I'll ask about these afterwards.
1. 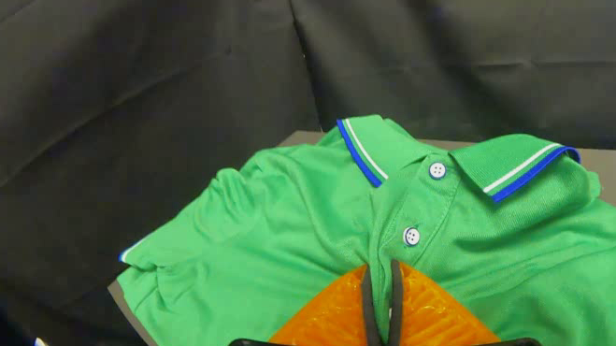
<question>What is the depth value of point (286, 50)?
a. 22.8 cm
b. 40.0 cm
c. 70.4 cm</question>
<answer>c. 70.4 cm</answer>
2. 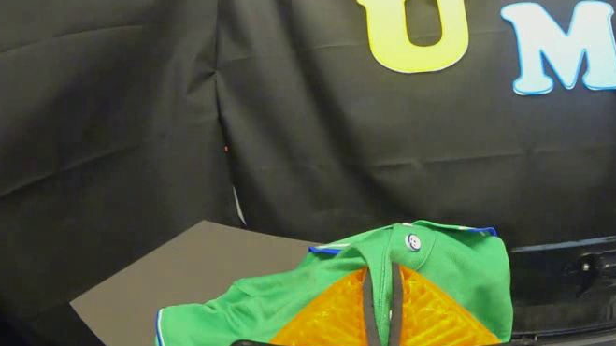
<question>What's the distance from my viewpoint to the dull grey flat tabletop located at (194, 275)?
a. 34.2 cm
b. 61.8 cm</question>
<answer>a. 34.2 cm</answer>
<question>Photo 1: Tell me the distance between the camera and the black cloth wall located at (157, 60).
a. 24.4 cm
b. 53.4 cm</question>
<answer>b. 53.4 cm</answer>
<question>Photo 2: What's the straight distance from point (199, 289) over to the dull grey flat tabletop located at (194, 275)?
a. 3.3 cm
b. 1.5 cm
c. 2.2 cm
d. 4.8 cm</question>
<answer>a. 3.3 cm</answer>
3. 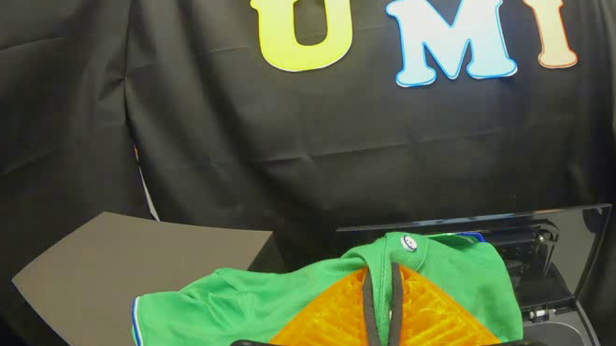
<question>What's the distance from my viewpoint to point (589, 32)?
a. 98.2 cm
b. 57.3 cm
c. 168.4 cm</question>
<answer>b. 57.3 cm</answer>
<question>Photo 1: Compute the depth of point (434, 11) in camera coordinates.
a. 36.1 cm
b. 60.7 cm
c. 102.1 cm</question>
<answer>b. 60.7 cm</answer>
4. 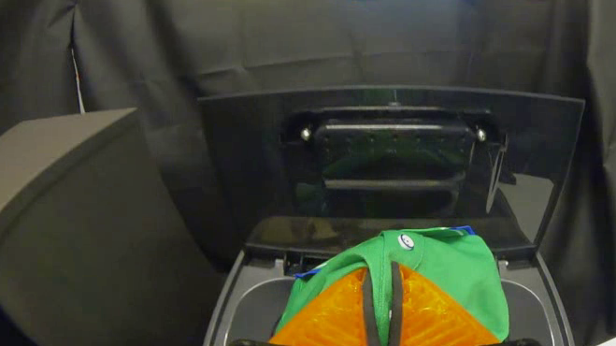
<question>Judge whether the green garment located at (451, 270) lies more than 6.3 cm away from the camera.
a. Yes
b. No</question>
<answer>a. Yes</answer>
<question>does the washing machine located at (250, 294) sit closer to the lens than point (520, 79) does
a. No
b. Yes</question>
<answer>b. Yes</answer>
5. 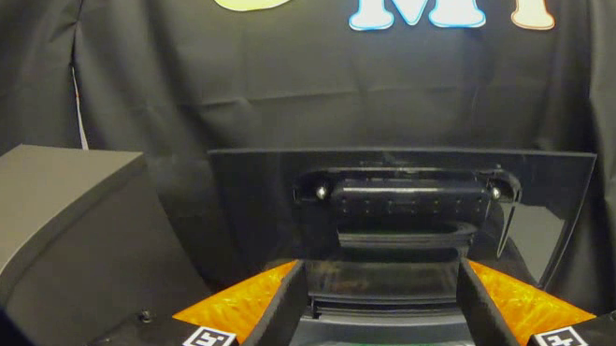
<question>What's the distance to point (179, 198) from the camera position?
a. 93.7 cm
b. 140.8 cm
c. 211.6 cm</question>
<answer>a. 93.7 cm</answer>
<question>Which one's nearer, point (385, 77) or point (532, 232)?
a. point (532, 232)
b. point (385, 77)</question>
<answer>a. point (532, 232)</answer>
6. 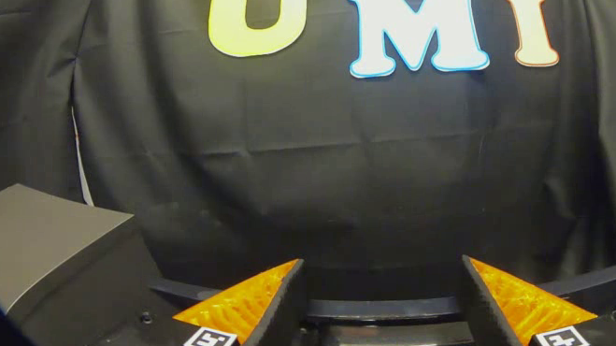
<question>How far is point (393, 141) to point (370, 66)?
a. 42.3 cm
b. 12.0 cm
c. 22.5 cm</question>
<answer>c. 22.5 cm</answer>
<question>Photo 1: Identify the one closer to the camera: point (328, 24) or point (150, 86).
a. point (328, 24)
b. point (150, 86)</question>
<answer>b. point (150, 86)</answer>
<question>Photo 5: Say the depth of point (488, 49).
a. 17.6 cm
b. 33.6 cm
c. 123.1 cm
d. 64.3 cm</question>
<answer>d. 64.3 cm</answer>
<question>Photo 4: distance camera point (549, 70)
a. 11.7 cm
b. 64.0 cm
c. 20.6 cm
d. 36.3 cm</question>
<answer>b. 64.0 cm</answer>
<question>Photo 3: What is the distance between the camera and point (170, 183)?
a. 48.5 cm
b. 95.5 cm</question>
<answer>b. 95.5 cm</answer>
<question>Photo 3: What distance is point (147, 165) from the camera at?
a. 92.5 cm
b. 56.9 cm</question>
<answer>a. 92.5 cm</answer>
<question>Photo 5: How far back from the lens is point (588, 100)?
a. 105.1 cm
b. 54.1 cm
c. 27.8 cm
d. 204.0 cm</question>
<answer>b. 54.1 cm</answer>
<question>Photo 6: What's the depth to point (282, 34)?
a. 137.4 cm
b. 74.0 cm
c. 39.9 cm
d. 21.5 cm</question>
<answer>b. 74.0 cm</answer>
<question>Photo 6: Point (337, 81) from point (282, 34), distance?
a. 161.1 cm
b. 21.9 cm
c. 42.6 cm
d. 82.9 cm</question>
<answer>b. 21.9 cm</answer>
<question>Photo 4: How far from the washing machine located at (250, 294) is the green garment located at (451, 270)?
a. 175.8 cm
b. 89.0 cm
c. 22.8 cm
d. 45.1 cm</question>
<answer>c. 22.8 cm</answer>
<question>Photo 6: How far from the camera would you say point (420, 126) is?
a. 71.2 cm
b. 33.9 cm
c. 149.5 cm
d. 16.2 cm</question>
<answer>a. 71.2 cm</answer>
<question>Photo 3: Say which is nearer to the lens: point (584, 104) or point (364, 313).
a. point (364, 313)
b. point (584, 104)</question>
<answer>a. point (364, 313)</answer>
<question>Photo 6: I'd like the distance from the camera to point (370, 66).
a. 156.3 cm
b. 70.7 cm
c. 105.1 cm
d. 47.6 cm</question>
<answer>b. 70.7 cm</answer>
